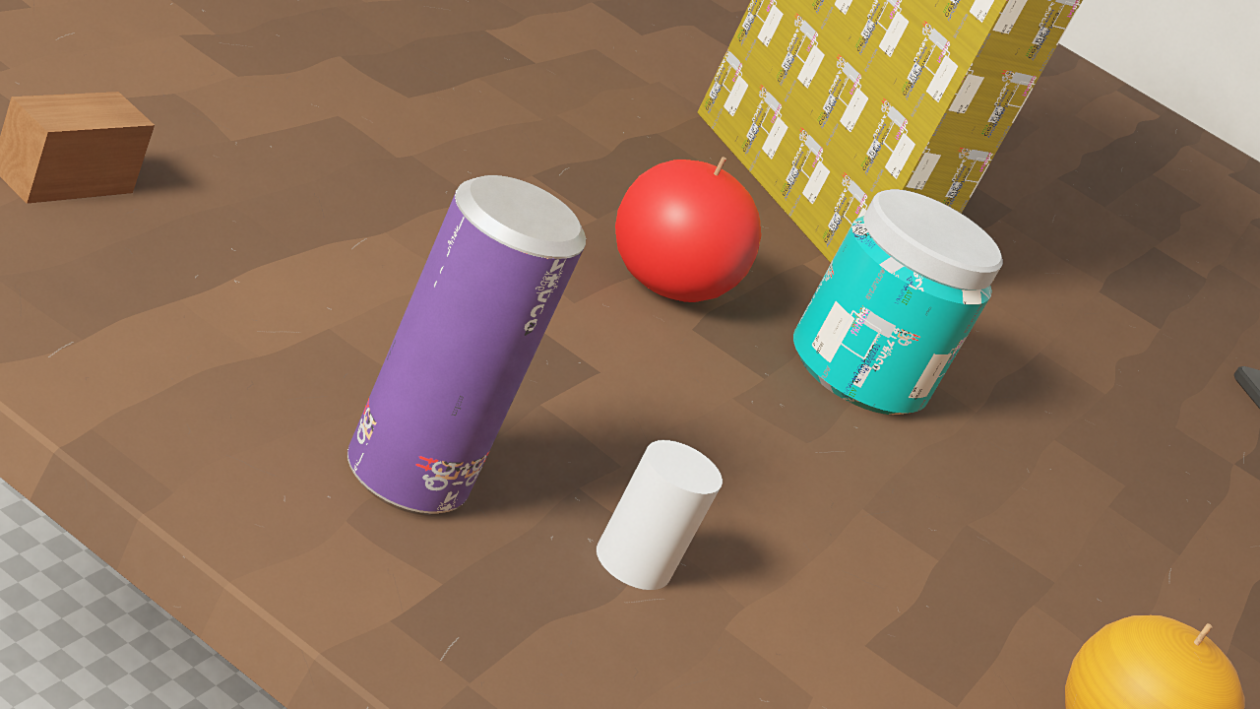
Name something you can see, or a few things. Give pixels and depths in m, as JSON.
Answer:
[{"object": "block", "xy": [73, 146], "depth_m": 0.831}, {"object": "can", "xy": [465, 343], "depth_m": 0.715}]

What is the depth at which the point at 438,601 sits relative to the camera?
0.72 m

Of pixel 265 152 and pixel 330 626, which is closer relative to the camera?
pixel 330 626

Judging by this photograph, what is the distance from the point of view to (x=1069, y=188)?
4.787 ft

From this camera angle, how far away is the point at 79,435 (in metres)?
0.71

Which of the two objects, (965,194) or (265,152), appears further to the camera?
(965,194)

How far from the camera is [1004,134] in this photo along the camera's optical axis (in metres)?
1.11

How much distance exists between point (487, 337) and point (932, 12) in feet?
1.56

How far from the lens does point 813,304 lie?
3.310ft

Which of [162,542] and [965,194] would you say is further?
[965,194]

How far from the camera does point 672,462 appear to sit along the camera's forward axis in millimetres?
770

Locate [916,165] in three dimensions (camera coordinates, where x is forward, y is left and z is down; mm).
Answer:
(1091, -166, -109)

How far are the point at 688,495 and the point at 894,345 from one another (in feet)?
0.83

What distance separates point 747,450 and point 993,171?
0.58 m

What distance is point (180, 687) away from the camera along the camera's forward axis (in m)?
1.57

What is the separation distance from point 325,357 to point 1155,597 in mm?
440

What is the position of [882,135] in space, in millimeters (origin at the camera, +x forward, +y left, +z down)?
(1114, -149, -129)

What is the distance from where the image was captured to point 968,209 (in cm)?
132.6
